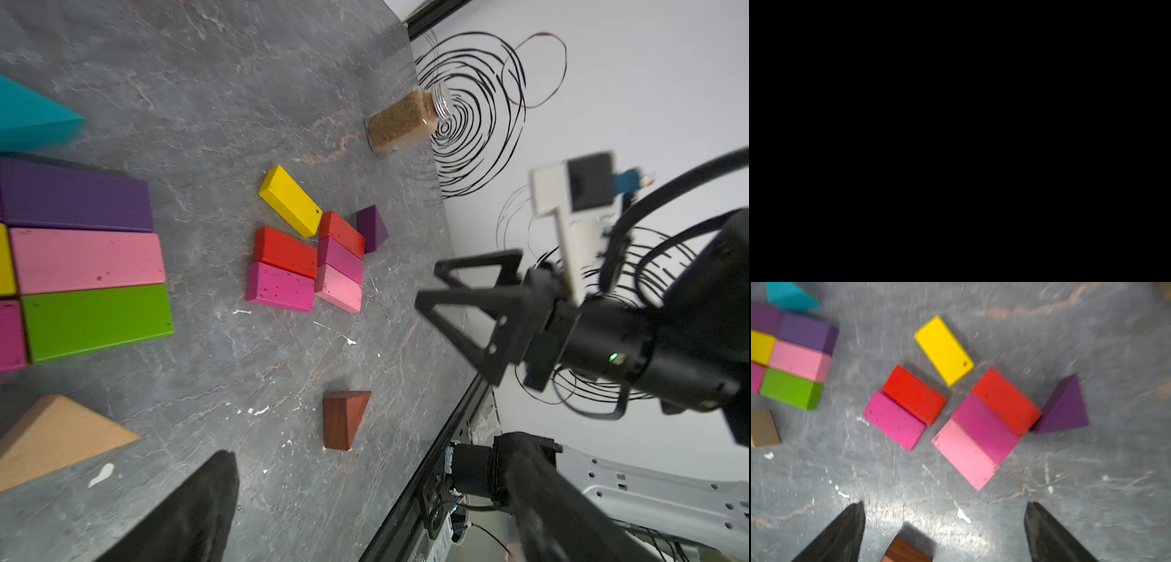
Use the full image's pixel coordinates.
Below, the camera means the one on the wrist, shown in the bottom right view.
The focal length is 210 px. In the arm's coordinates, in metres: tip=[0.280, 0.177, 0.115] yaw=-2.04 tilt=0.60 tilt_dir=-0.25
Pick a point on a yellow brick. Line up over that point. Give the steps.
Yellow brick: at (944, 350)
Going straight down, the gripper lands at: (961, 468)
Offset right in the image ≈ -0.016 m
Offset up in the image ≈ 0.104 m
Image right, in the arm's axes = (cos(yaw), sin(yaw)) = (cos(-2.04), sin(-2.04)) = (-0.452, -0.892)
Image up, in the arm's axes = (-sin(yaw), cos(yaw)) = (0.892, -0.452)
Move = offset right × image right + offset up × image up = -0.016 × (-0.452, -0.892) + 0.104 × (0.892, -0.452) = (0.100, -0.033) m
Goal = tip + move = (0.280, 0.177) + (0.100, -0.033) = (0.380, 0.144) m
Distance to move = √(0.100² + (-0.033)²) = 0.105 m
Lined up before the move (within 0.02 m)? 0.105 ≥ 0.02, so no
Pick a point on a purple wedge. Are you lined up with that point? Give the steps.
Purple wedge: at (1063, 407)
Going straight down, the gripper lands at: (961, 468)
Offset right in the image ≈ 0.085 m
Offset up in the image ≈ 0.051 m
Image right, in the arm's axes = (cos(yaw), sin(yaw)) = (cos(-2.04), sin(-2.04)) = (-0.452, -0.892)
Image up, in the arm's axes = (-sin(yaw), cos(yaw)) = (0.892, -0.452)
Move = offset right × image right + offset up × image up = 0.085 × (-0.452, -0.892) + 0.051 × (0.892, -0.452) = (0.007, -0.099) m
Goal = tip + move = (0.280, 0.177) + (0.007, -0.099) = (0.287, 0.078) m
Distance to move = √(0.007² + (-0.099)²) = 0.099 m
Lined up (within 0.02 m)? 0.099 ≥ 0.02, so no
